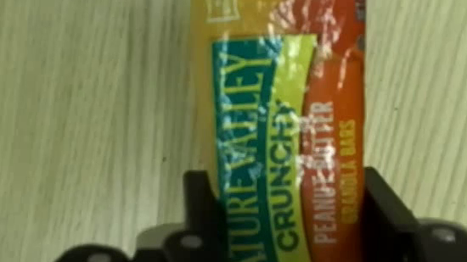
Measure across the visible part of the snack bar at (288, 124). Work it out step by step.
Real span ≈ 4.0 cm
Edges: (196, 123), (363, 125)
Apparent span = √((363 - 196)² + (125 - 123)²) = 167 px
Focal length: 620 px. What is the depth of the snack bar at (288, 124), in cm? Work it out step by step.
Depth = focal length × real span / apparent span = 620 × 4.0 / 167 = 14.9 cm
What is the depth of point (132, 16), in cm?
22.2
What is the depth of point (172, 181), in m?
0.235
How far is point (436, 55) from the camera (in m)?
0.239
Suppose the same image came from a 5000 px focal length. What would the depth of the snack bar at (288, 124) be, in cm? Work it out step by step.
Depth = focal length × real span / apparent span = 5000 × 4.0 / 167 = 119.8 cm
